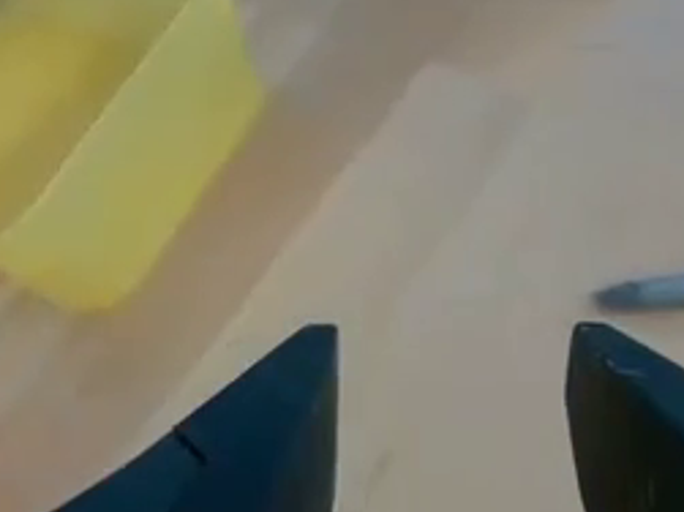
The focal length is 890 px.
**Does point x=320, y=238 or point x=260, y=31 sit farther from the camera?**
point x=260, y=31

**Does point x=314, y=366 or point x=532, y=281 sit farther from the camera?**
point x=532, y=281

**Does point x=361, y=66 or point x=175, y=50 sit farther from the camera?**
point x=361, y=66

